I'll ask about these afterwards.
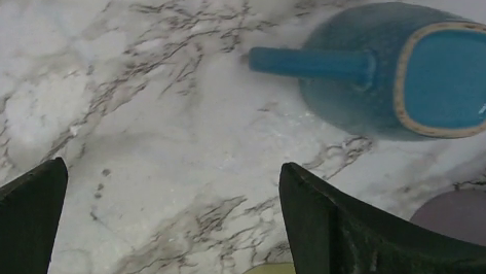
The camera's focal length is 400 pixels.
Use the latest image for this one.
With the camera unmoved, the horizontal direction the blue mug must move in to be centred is left.
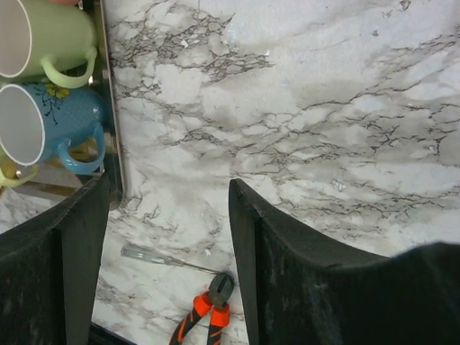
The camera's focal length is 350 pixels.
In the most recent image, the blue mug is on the left.
